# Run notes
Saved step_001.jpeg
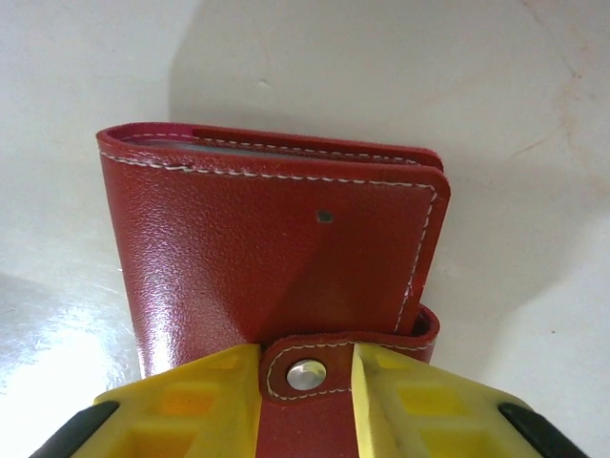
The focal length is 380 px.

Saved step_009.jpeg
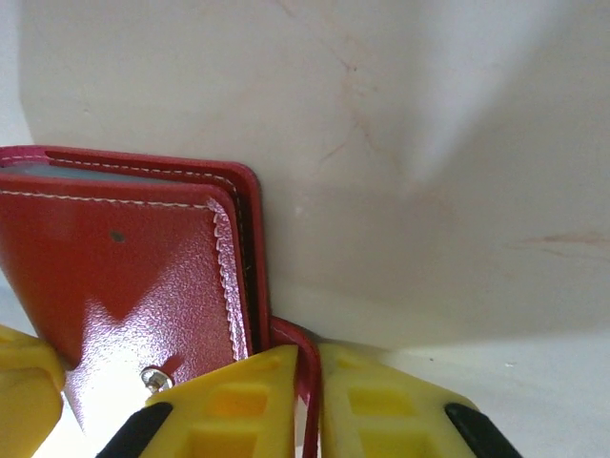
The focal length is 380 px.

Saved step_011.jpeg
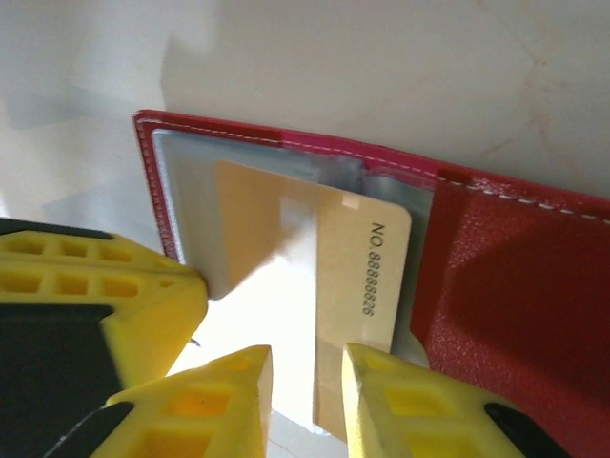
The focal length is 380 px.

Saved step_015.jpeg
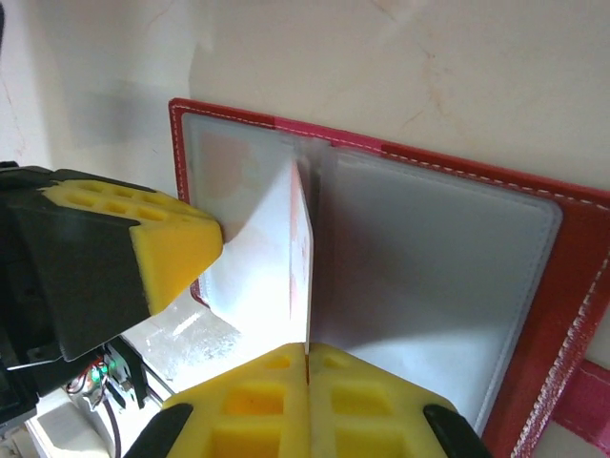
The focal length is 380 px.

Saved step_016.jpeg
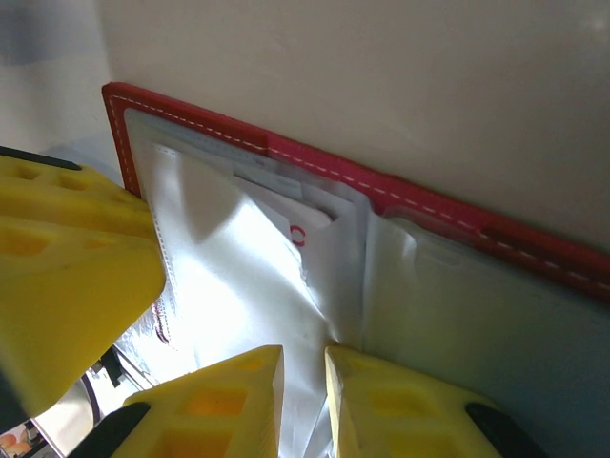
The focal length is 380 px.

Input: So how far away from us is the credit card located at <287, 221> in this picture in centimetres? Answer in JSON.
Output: {"estimate_cm": 7.6}
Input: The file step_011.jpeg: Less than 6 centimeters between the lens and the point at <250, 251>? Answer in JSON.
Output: {"estimate": false}
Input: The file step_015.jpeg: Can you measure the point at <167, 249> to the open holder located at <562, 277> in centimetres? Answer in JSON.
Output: {"estimate_cm": 11.7}
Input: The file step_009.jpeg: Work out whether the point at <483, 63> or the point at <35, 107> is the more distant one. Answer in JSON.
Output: {"estimate": "point at <35, 107>"}
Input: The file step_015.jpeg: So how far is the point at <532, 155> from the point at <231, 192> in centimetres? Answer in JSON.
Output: {"estimate_cm": 10.4}
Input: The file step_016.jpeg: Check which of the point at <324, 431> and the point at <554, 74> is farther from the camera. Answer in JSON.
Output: {"estimate": "point at <324, 431>"}
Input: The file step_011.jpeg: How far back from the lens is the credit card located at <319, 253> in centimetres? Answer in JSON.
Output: {"estimate_cm": 9.0}
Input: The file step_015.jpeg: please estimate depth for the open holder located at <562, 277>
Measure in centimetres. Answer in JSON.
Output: {"estimate_cm": 8.1}
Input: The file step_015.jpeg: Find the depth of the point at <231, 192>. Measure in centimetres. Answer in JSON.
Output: {"estimate_cm": 14.9}
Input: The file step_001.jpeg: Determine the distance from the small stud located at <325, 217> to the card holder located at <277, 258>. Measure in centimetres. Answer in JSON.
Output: {"estimate_cm": 1.3}
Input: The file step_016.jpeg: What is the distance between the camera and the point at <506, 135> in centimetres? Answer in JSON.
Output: {"estimate_cm": 4.8}
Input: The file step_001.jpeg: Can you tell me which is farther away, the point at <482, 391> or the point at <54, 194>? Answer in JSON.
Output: {"estimate": "point at <54, 194>"}
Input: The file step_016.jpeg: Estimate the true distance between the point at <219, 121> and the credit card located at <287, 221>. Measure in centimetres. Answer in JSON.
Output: {"estimate_cm": 2.6}
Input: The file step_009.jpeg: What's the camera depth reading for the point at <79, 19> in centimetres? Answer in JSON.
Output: {"estimate_cm": 7.6}
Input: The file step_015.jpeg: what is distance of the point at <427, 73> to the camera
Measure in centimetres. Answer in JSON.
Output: {"estimate_cm": 9.0}
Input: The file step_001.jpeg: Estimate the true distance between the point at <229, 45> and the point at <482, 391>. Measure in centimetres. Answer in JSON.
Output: {"estimate_cm": 8.5}
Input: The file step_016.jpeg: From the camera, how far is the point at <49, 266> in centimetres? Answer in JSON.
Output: {"estimate_cm": 7.2}
